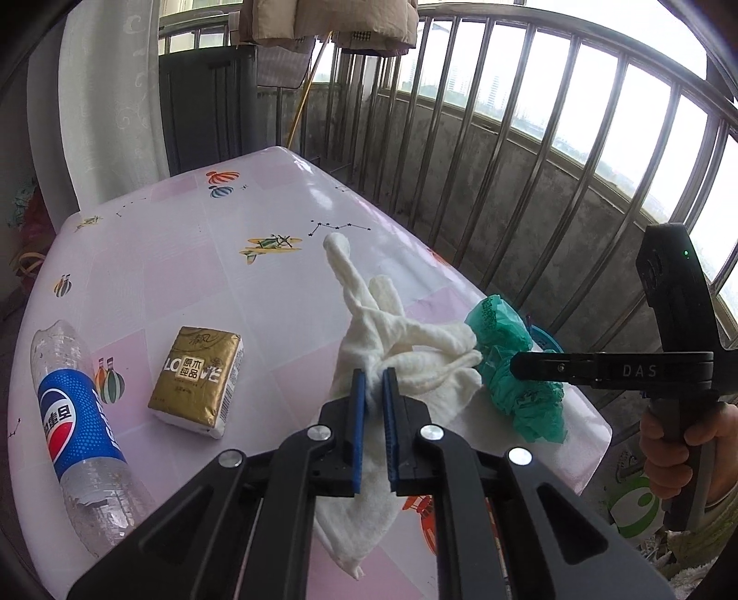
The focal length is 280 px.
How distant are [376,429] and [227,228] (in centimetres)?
31.6

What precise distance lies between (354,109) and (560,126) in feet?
3.74

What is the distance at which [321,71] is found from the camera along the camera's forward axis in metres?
1.16

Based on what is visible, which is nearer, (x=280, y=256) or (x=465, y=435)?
(x=465, y=435)

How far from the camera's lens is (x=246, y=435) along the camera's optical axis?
164 millimetres

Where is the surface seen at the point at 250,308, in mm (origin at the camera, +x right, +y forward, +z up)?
(-106, 238, 3)

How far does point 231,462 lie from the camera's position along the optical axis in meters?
0.06

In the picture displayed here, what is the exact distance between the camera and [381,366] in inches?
4.98

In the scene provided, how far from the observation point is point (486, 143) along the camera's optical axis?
2.589ft

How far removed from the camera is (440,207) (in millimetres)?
1056

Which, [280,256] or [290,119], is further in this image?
[290,119]

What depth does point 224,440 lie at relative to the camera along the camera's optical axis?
157mm

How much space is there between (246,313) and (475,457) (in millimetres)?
221

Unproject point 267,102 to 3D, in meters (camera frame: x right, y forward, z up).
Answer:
(-0.564, 1.175, 1.153)

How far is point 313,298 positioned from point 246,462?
0.20 meters

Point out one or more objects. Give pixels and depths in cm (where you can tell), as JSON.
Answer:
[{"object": "metal railing", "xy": [548, 138], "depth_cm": 57.7}, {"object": "gold tissue pack", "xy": [199, 378], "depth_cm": 16.1}, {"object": "pink table", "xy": [184, 258], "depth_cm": 27.3}, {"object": "white cloth glove", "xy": [396, 341], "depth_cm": 13.8}, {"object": "Pepsi bottle", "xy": [78, 424]}]

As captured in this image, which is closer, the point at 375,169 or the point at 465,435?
the point at 465,435

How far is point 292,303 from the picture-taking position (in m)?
0.25
